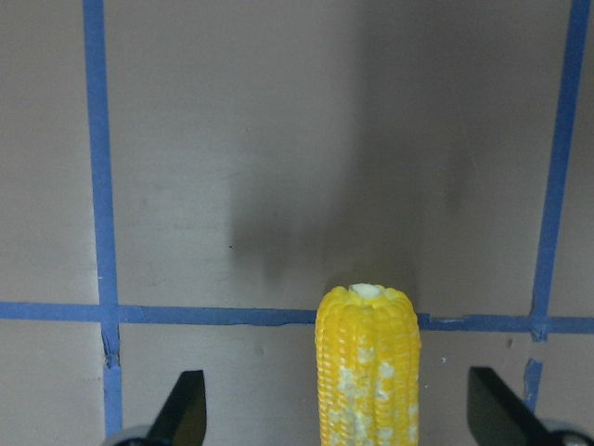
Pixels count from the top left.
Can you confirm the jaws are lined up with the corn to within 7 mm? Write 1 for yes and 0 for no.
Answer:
0
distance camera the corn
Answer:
190 mm
